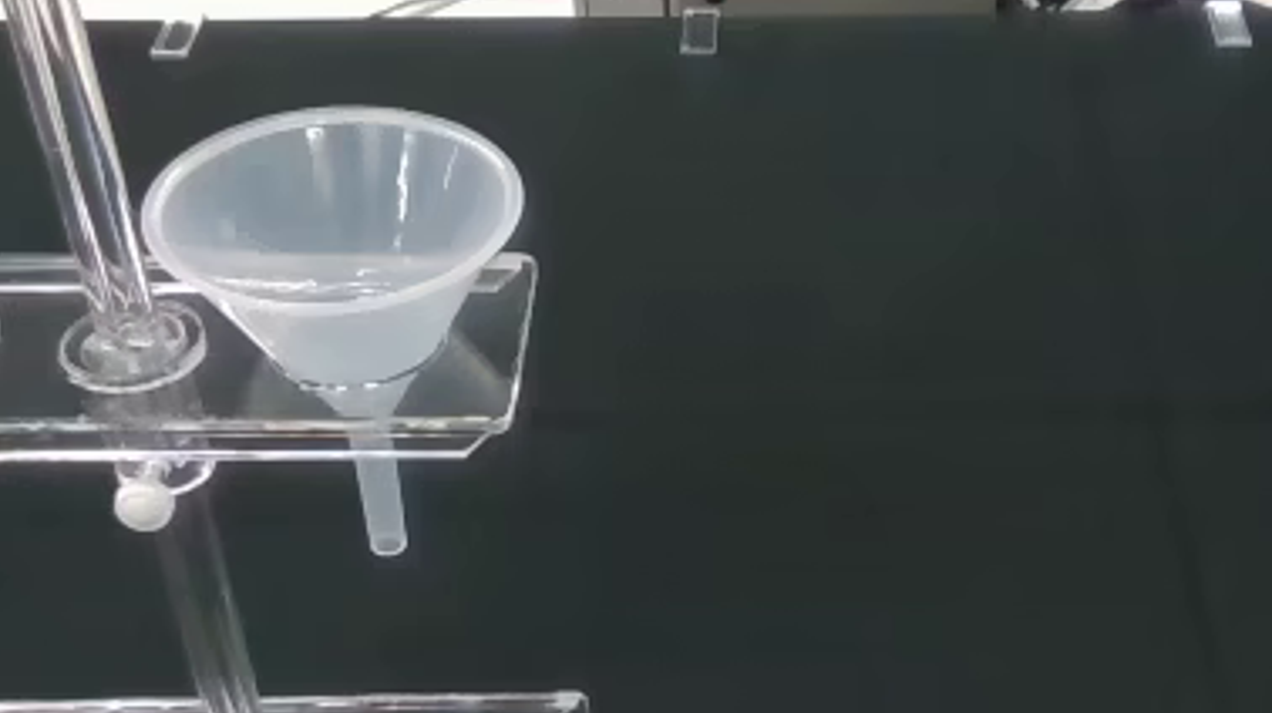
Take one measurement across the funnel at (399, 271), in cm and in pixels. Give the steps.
Physical size ~ 7.4 cm
Endpoints: (277, 363), (520, 182)
Size in pixels = sqrt((520 - 277)**2 + (363 - 182)**2) = 303 px
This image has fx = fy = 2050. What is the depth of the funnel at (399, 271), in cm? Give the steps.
Depth = focal length * physical size / size in pixels = 2050 * 7.4 / 303 = 50.1 cm
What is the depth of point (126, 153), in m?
0.95
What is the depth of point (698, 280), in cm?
87.4
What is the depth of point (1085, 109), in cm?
98.3
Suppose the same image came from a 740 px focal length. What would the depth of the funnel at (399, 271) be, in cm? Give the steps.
Depth = focal length * physical size / size in pixels = 740 * 7.4 / 303 = 18.1 cm
